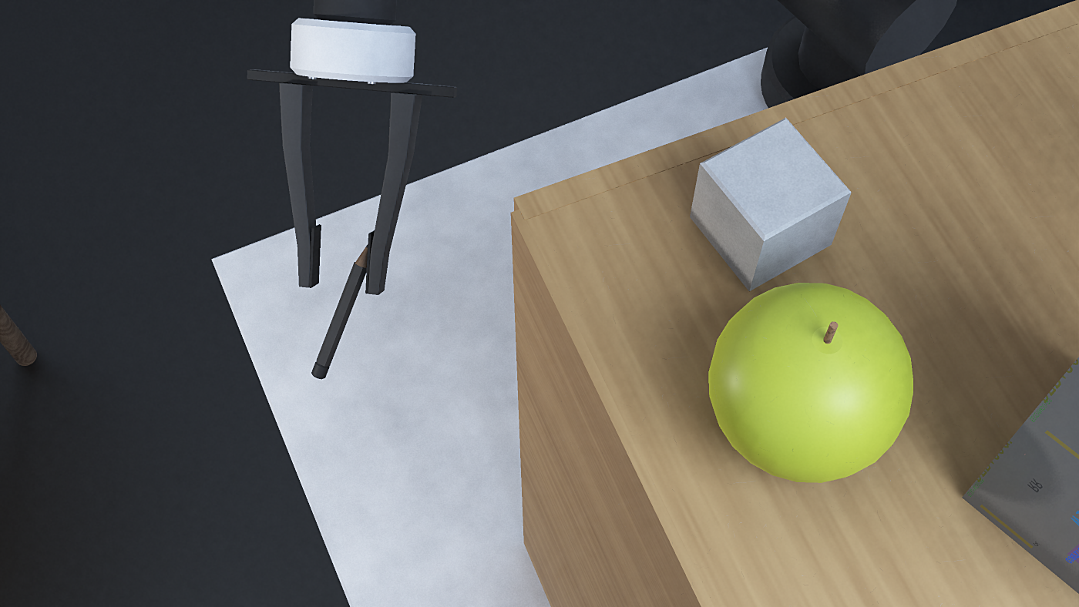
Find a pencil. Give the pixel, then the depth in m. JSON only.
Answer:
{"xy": [341, 316], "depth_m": 0.764}

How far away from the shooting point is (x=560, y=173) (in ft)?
3.23

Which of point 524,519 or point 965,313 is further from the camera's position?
point 524,519

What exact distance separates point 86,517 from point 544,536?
1044mm

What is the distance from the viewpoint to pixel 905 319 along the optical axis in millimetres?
470

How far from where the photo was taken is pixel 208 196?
182.8cm

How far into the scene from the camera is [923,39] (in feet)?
3.05

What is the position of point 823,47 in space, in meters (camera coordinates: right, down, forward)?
(0.208, -0.187, 0.943)

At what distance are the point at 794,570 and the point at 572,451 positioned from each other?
0.14 metres

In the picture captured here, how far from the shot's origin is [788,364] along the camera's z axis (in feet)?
1.30

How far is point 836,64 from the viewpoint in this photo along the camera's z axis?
3.109 feet

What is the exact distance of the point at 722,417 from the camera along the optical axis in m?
0.42

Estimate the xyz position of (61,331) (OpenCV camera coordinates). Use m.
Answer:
(-0.640, 0.038, 1.725)

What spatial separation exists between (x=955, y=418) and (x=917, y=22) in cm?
51.9

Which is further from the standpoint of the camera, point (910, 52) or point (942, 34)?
point (942, 34)

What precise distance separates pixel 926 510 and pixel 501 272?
1.775 feet

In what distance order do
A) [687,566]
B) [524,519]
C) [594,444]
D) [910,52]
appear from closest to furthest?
[687,566]
[594,444]
[524,519]
[910,52]

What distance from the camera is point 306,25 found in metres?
0.71
